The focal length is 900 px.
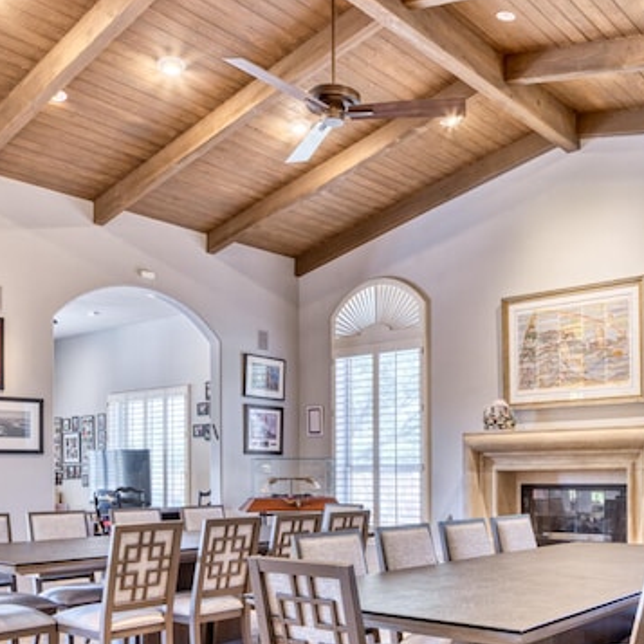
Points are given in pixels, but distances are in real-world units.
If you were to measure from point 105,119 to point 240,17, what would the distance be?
1525 mm

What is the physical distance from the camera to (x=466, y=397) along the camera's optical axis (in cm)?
810

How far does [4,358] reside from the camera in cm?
722

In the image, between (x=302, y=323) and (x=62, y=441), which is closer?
(x=302, y=323)

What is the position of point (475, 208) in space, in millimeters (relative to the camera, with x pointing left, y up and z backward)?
(-1421, 1051, -8214)

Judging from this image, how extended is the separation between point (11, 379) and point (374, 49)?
3761mm

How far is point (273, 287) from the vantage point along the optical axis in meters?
9.42

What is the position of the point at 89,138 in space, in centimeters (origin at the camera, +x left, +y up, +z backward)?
(174, 139, -699)

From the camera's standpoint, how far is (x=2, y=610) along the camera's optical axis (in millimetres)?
4977

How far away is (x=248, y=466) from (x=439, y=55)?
186 inches

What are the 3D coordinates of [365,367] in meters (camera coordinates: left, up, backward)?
(-0.44, -0.45, -8.97)

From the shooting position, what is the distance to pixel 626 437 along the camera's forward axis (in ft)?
22.0

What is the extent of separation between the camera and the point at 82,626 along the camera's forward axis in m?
4.86

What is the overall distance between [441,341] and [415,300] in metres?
0.50

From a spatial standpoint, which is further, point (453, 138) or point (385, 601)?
point (453, 138)

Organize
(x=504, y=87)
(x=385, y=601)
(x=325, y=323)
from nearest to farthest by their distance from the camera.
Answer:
(x=385, y=601) → (x=504, y=87) → (x=325, y=323)

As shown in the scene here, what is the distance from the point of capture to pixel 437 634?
284cm

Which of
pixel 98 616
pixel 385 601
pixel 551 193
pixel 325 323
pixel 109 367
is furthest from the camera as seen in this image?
pixel 109 367

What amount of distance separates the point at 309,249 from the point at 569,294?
10.2 feet

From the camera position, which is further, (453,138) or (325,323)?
(325,323)

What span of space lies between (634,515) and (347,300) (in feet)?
12.2

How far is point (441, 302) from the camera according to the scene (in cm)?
838

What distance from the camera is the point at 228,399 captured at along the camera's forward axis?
8.81m
